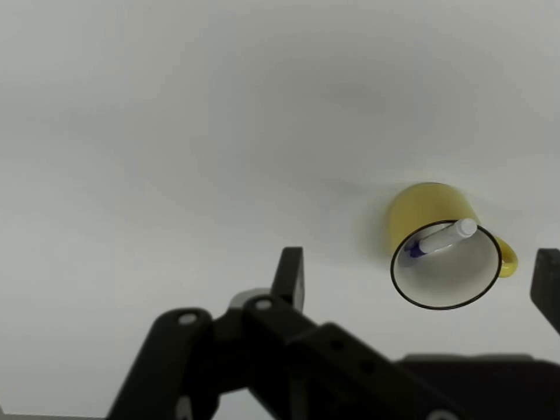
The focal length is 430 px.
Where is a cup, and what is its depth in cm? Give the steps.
Pixel: (444, 279)
Edges: (392, 201), (479, 297)
Apparent span = √((479 - 392)² + (297 - 201)²) = 130 px
Physical span ≈ 12.1 cm
Distance = focal length · physical span / apparent span = 430 · 12.1 / 130 = 40.0 cm
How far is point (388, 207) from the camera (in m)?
0.436
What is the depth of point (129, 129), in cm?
39.2
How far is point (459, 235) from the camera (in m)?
0.336
